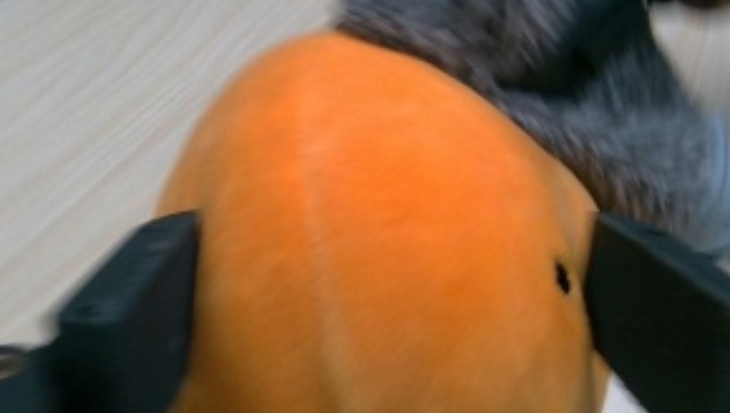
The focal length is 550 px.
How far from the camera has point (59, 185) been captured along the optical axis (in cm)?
24.6

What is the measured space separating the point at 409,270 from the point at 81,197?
212 millimetres

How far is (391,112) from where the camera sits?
8.9 cm

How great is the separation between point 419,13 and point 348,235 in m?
0.067

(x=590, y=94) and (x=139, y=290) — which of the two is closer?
(x=139, y=290)

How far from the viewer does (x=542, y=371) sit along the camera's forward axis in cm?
8.1

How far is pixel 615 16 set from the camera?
12.4 centimetres

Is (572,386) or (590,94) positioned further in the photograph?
(590,94)

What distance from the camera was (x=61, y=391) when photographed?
0.061 meters

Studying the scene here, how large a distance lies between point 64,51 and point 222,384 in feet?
1.047

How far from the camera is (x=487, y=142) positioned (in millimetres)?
91

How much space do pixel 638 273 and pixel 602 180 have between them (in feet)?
0.177

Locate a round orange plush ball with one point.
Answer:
(376, 285)

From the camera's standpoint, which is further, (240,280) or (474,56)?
(474,56)

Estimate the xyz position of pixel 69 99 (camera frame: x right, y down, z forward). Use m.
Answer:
(-0.162, -0.058, 0.292)

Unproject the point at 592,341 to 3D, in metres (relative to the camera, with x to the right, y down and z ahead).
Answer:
(0.038, 0.023, 0.093)

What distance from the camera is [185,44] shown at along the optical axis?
330 millimetres

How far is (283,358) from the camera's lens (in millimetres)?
75
